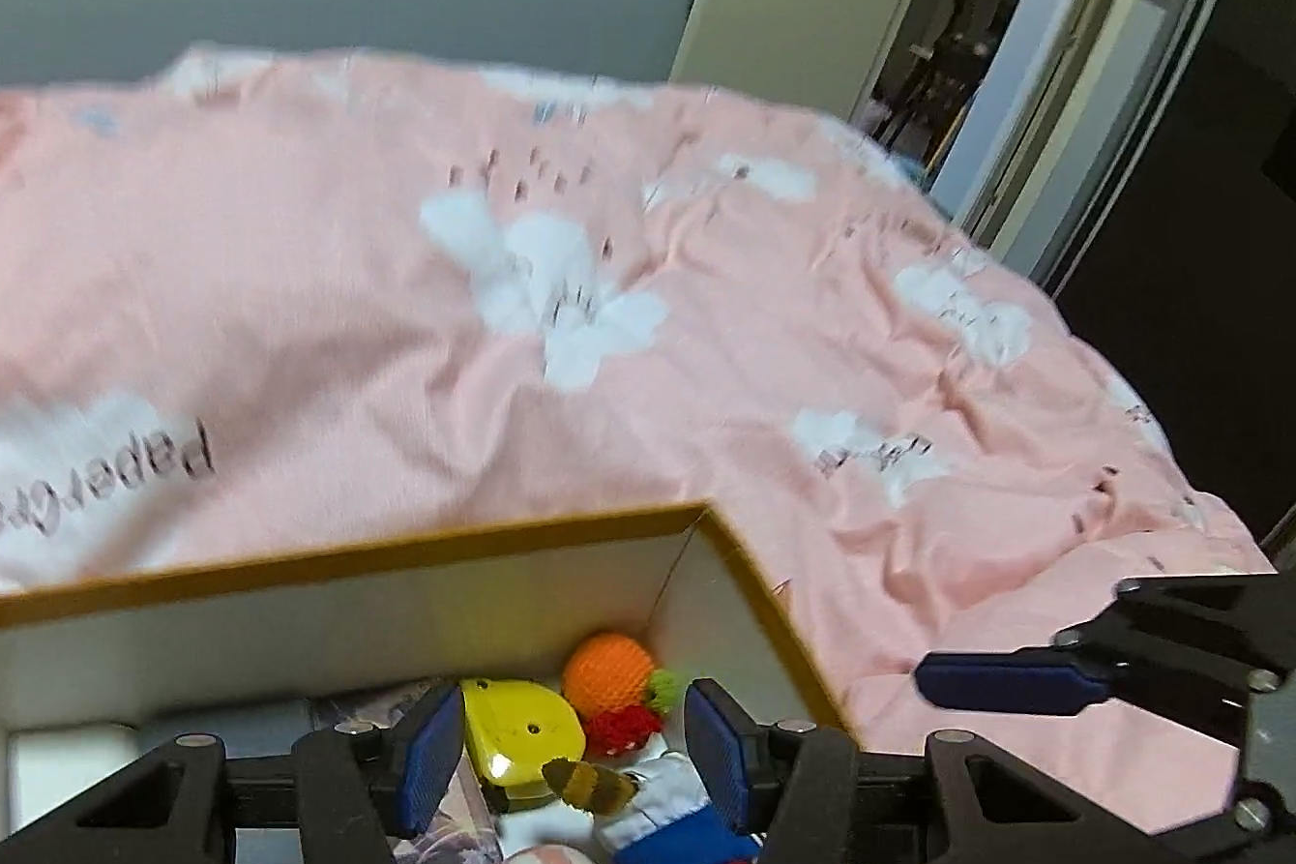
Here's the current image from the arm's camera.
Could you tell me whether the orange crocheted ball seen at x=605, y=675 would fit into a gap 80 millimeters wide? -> Yes.
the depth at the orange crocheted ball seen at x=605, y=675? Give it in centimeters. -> 30.5 centimeters.
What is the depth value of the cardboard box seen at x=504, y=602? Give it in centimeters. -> 27.7 centimeters.
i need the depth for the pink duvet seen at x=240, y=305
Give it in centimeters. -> 32.5 centimeters.
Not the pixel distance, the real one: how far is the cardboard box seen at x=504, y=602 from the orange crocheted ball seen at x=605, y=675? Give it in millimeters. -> 60 millimeters.
